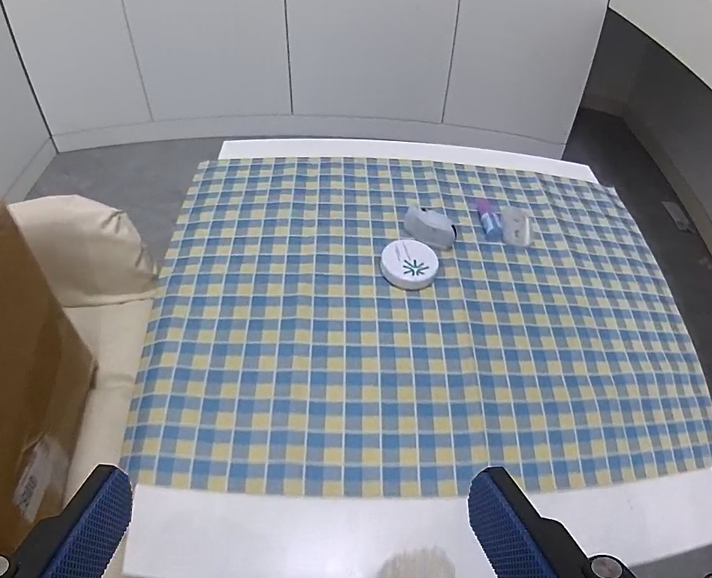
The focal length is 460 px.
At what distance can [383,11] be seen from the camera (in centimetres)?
109.3

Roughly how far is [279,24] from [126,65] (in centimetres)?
48.8

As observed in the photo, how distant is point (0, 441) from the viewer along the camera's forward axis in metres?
0.233

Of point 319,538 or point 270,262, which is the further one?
point 270,262

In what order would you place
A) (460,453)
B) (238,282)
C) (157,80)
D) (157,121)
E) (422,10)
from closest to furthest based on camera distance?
1. (460,453)
2. (238,282)
3. (422,10)
4. (157,80)
5. (157,121)

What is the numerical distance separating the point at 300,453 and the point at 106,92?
141.4 centimetres

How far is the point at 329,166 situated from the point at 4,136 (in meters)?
1.221

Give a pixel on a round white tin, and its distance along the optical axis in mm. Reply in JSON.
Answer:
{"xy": [410, 265], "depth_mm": 439}

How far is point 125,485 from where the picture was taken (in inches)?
3.73

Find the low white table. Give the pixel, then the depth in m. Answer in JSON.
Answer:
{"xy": [420, 540], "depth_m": 0.294}

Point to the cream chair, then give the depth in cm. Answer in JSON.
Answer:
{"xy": [93, 245], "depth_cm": 42.6}

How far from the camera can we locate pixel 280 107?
1.338 m

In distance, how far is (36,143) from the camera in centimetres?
125.5

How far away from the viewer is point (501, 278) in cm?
46.2

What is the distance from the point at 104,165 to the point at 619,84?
6.994 ft

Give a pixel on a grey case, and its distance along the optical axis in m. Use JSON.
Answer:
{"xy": [428, 225], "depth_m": 0.462}

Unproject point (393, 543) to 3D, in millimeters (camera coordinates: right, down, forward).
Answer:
(31, 179, 292)

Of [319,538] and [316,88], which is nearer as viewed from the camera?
[319,538]

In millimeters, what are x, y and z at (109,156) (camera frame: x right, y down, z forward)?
(-815, -478, 1358)

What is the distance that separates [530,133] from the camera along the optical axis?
1.377 m

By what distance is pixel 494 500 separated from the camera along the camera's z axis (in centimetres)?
9.5
